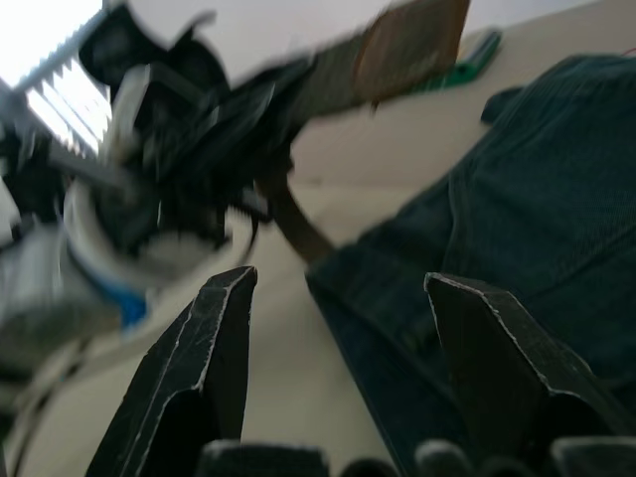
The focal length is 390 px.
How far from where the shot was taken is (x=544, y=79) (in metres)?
0.337

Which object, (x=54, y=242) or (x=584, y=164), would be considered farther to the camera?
(x=584, y=164)

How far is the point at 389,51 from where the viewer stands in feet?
0.383

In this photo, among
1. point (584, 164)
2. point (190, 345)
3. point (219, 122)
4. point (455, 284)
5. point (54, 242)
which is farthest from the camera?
point (584, 164)

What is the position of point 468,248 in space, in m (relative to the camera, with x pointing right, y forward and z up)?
(0.101, 0.263, -0.008)

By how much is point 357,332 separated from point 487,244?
10.8 cm

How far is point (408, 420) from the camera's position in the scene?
0.572 feet

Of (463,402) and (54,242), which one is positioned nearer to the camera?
(463,402)

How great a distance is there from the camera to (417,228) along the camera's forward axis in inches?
11.70

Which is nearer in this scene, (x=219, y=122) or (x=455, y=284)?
(x=455, y=284)

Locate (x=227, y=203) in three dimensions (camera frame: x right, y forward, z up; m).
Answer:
(-0.038, 0.162, 0.014)

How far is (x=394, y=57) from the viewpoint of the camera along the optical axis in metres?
0.117

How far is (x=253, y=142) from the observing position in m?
0.142

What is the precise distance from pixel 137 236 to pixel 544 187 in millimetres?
258

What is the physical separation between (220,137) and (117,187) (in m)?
0.048

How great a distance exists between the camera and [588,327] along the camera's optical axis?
0.600 feet

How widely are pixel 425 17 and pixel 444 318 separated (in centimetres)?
8.3

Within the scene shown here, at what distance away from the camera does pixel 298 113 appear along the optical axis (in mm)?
137

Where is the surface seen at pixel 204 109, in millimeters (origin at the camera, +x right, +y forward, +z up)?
(-43, 146, 48)

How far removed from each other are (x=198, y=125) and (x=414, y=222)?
8.12 inches

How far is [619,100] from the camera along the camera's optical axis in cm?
26.8

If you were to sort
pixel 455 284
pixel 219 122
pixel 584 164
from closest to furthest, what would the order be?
pixel 455 284 < pixel 219 122 < pixel 584 164

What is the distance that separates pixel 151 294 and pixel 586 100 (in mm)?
322
